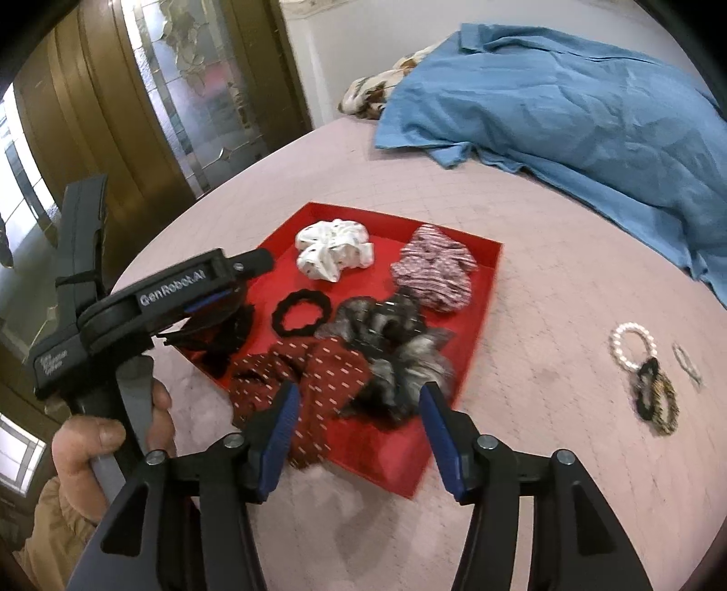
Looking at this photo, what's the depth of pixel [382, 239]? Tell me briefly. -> Roughly 30.5 cm.
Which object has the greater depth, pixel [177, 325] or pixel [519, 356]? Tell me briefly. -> Probably pixel [177, 325].
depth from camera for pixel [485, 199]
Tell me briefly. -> Approximately 34.8 cm.
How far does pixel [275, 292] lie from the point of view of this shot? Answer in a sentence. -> Its depth is about 27.9 cm.
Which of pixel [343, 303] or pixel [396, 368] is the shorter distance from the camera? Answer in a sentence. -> Pixel [396, 368] is closer.
